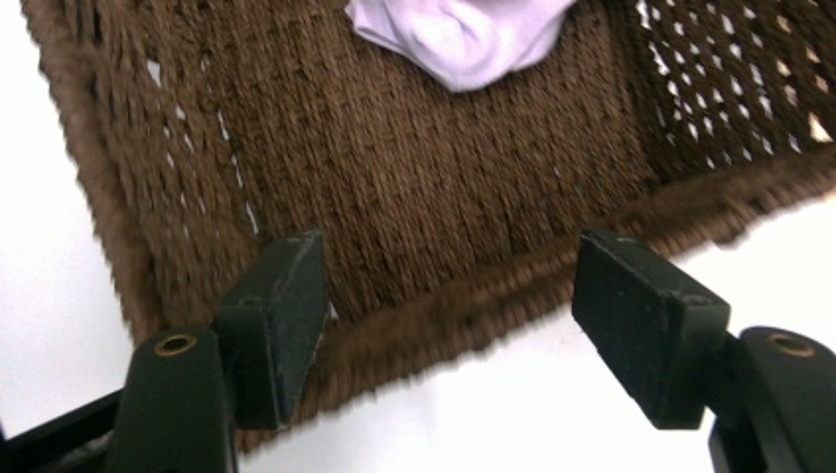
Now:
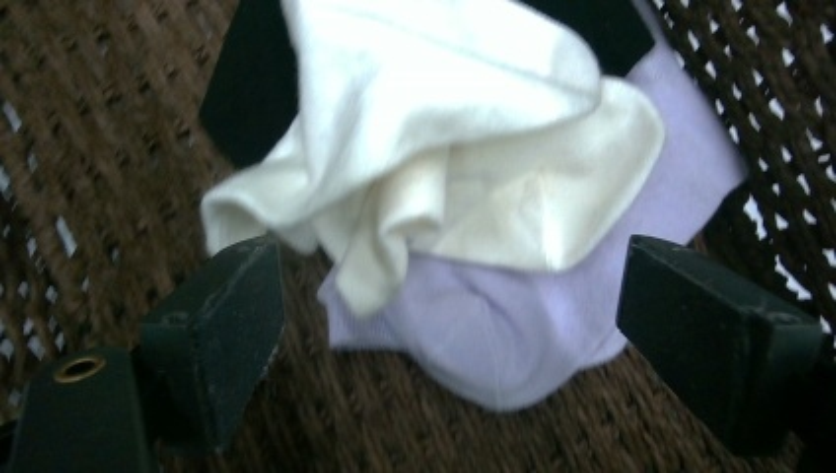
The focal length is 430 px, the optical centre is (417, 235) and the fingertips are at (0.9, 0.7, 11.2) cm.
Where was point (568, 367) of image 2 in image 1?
[504, 68]
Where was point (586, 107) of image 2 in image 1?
out of view
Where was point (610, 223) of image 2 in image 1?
out of view
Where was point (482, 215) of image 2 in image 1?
out of view
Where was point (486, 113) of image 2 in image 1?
out of view
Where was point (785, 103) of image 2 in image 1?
out of view
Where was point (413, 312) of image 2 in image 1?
[409, 12]
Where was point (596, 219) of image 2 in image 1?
out of view
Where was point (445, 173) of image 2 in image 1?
out of view
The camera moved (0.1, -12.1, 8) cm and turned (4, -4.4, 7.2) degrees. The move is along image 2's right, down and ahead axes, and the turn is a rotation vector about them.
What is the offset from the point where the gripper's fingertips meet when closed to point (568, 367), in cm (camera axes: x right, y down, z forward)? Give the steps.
In image 1: (504, 68)
Lens distortion: small
With the camera's turn undone = (504, 68) rotated by (-4, 4.4, -7.2) degrees = (516, 88)
Disparity in y = 88 - 367 = -279 px
Pixels from centre = 88 - 235 = -147 px
Depth = (focal length * move down - pixels from centre * move ahead) / disparity = (430 * (-12.1) - (-147) * 8) / (-279) = (-5203 - (-1176)) / (-279) = -4027 / (-279) = 14.4 cm
Right of the camera = (x - centre x) * depth / focal length = (568 - 417) * 14.4 / 430 = 5.1 cm
Down from the camera = (y - centre y) * depth / focal length = (367 - 235) * 14.4 / 430 = 4.4 cm
Offset = (right, down, depth) - fingertips = (5.1, 4.4, 14.4) - (0.9, 0.7, 11.2) = (4.2, 3.7, 3.2) cm
Is that point where the fingertips would close? no
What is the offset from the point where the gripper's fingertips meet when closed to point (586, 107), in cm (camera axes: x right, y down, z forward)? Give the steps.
In image 1: out of view, so can't triangulate
Depth by eye ~ 13.6 cm
Right of the camera = (x - centre x) * depth / focal length = (586 - 417) * 13.6 / 430 = 5.3 cm
Down from the camera = (y - centre y) * depth / focal length = (107 - 235) * 13.6 / 430 = -4.0 cm
Offset = (right, down, depth) - fingertips = (5.3, -4.0, 13.6) - (0.9, 0.7, 11.2) = (4.4, -4.7, 2.4) cm
Is that point where the fingertips would close? no
